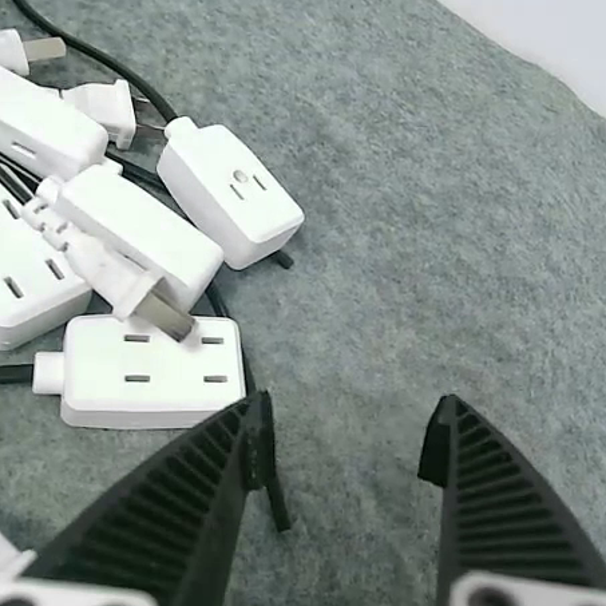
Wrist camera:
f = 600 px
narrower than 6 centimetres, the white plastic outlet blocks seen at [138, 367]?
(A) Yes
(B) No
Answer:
(A) Yes
